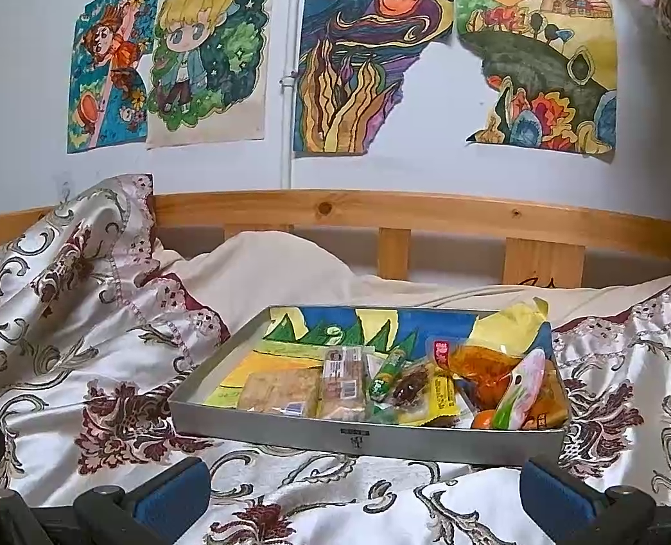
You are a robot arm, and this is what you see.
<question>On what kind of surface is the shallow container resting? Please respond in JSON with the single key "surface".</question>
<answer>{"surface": "bed"}</answer>
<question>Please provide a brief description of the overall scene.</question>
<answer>A shallow grey tray holding assorted packaged items sits on a bed with patterned, floral bedding. Behind it are a wooden rail and a pale wall decorated with colourful drawings. Parts of a gripper with blue pads are visible at the lower edges of the view.</answer>
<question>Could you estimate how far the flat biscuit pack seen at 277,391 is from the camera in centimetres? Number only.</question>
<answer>44.8</answer>
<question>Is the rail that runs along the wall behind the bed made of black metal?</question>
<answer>No, it is light brown wood.</answer>
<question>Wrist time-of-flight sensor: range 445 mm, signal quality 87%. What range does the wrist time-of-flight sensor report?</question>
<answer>445 mm</answer>
